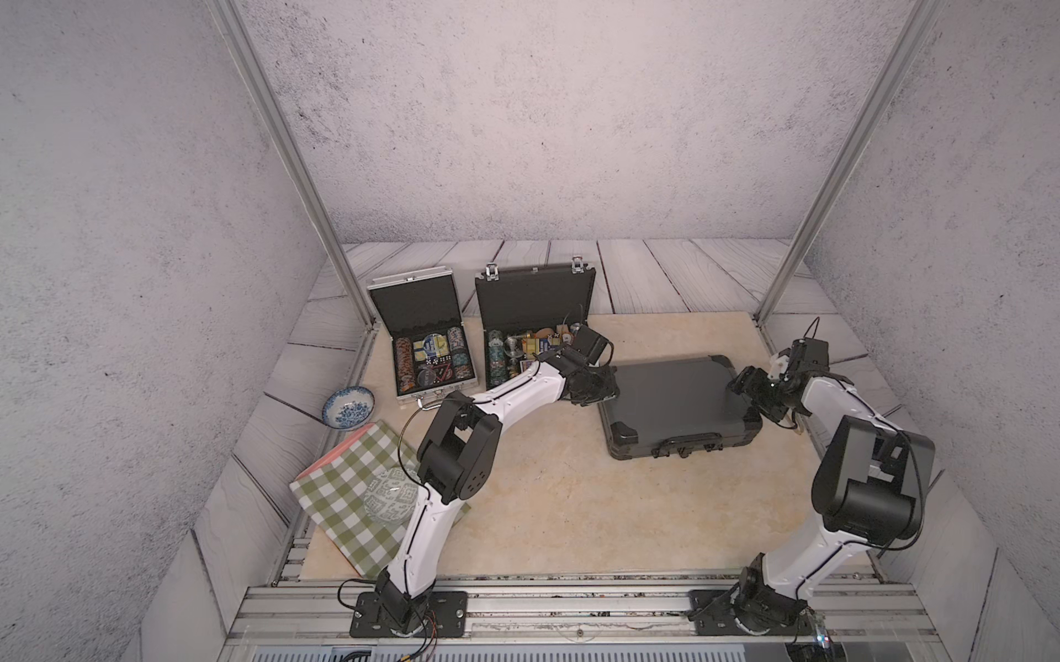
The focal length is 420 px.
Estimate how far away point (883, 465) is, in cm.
52.2
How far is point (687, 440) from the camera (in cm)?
86.9
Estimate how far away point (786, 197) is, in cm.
98.5
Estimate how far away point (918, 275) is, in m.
0.752
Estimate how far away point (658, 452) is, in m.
0.896
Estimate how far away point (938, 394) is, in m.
0.717
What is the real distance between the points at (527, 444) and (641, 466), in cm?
26.2
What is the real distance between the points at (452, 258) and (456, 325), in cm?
18.3
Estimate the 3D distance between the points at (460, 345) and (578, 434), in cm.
39.9
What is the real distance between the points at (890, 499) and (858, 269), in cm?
61.2
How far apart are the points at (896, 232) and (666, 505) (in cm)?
69.6
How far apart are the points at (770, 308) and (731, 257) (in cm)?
22.3
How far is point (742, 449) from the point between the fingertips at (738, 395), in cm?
12.2
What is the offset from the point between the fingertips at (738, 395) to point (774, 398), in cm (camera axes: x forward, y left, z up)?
-14.9, 0.0, 1.2
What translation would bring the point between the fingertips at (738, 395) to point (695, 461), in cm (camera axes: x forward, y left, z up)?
-2.2, 10.6, -14.6
